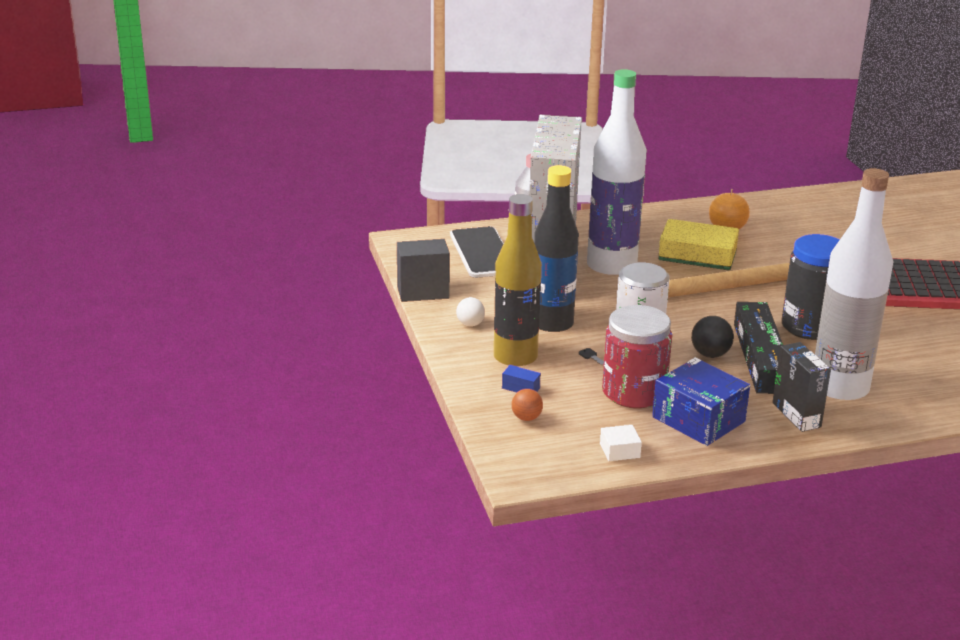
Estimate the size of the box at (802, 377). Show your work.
Real size ≈ 9.8 cm
Edges: (796, 425), (807, 348)
Apparent size = sqrt((807 - 796)^2 + (425 - 348)^2) = 78 px
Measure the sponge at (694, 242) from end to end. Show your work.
Real size ≈ 11.4 cm
Edges: (660, 238), (736, 249)
Apparent size = sqrt((736 - 660)^2 + (249 - 238)^2) = 77 px
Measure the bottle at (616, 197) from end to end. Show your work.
Real size ≈ 30.8 cm
Edges: (611, 274), (625, 70)
Apparent size = sqrt((625 - 611)^2 + (274 - 70)^2) = 204 px
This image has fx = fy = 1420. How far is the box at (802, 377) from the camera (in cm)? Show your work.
Distance from the camera = focal length * real size / apparent size = 1420 * 9.8 / 78 = 178.4 cm
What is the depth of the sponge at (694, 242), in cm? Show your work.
Distance from the camera = focal length * real size / apparent size = 1420 * 11.4 / 77 = 210.2 cm
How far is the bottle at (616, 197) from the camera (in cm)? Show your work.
Distance from the camera = focal length * real size / apparent size = 1420 * 30.8 / 204 = 214.4 cm
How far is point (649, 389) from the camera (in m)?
1.79
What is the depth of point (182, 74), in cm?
509.2
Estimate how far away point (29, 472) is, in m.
3.03
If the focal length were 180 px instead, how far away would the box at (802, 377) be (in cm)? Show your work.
Distance from the camera = focal length * real size / apparent size = 180 * 9.8 / 78 = 22.6 cm
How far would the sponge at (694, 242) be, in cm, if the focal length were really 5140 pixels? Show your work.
Distance from the camera = focal length * real size / apparent size = 5140 * 11.4 / 77 = 761.0 cm
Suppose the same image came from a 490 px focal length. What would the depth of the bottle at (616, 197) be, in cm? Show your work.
Distance from the camera = focal length * real size / apparent size = 490 * 30.8 / 204 = 74.0 cm
